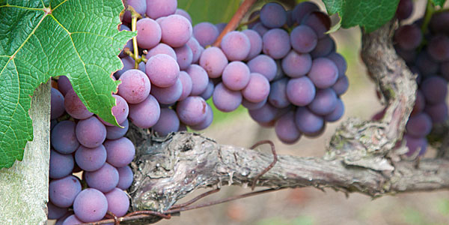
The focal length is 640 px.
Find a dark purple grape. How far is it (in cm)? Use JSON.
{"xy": [90, 205], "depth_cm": 32.8}
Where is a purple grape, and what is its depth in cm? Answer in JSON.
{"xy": [134, 86], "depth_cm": 31.5}
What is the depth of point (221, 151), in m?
0.37
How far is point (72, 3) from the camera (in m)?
0.30
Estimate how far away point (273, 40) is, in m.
0.39
